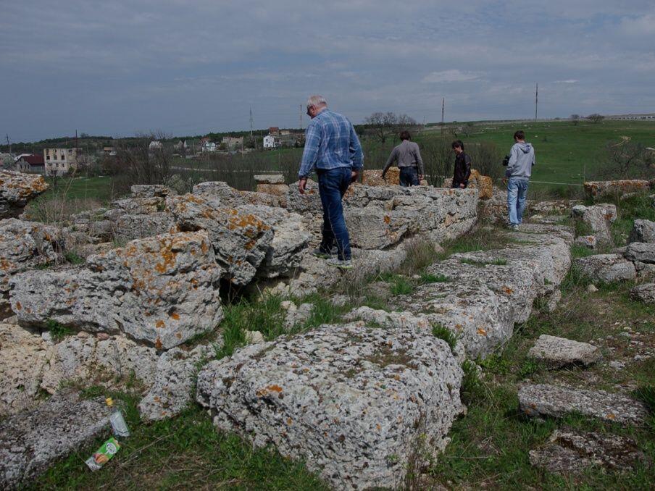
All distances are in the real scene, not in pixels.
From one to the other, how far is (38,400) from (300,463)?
2.45 metres

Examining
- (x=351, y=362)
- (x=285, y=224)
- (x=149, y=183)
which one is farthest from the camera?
(x=149, y=183)

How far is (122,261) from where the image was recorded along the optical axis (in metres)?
3.64

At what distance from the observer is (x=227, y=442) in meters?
2.98

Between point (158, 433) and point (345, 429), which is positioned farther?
point (158, 433)

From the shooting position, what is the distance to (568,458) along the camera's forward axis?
290 cm

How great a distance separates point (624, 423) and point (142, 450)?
2973mm

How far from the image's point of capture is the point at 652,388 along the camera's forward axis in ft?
11.5

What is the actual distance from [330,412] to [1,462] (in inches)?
74.4

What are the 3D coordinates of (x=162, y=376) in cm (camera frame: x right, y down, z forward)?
(-111, 88, 341)

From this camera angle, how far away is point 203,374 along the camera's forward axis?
323 cm

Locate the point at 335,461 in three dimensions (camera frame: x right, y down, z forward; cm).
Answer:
(4, 113, 264)

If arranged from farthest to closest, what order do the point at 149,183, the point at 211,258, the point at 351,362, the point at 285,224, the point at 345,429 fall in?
the point at 149,183 → the point at 285,224 → the point at 211,258 → the point at 351,362 → the point at 345,429

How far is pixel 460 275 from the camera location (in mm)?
5227

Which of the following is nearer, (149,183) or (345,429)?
(345,429)

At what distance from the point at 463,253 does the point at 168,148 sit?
1888 cm

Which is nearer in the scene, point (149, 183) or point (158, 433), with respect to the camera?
point (158, 433)

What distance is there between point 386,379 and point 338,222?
2.84 m

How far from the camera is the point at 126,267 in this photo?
363cm

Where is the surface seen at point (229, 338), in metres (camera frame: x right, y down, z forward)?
(-0.72, 0.68, 3.70)

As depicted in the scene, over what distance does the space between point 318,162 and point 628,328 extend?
3581 millimetres

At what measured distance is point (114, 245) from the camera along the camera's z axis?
16.9ft

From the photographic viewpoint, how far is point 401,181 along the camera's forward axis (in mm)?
10595
